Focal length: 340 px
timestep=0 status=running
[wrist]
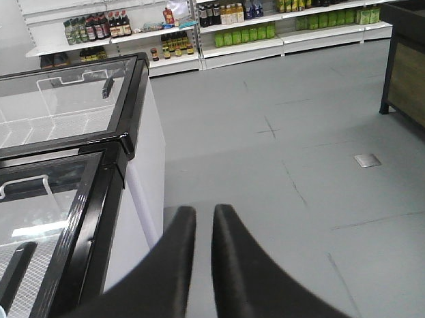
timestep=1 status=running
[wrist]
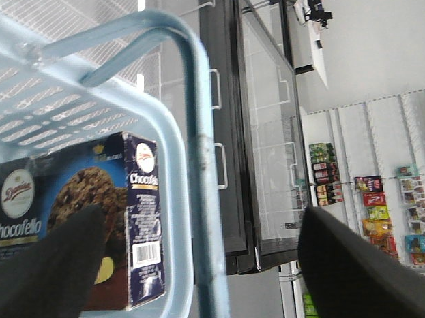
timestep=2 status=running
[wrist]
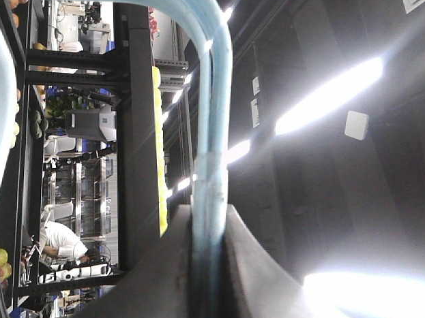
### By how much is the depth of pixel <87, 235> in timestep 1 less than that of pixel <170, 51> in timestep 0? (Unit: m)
3.61

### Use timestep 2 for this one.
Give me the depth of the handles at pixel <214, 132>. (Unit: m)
0.10

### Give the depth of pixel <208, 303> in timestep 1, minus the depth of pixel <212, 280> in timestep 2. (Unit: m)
0.03

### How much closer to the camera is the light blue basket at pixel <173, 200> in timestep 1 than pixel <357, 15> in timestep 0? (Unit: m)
3.46

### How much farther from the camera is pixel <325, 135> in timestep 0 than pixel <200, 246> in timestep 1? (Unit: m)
2.18

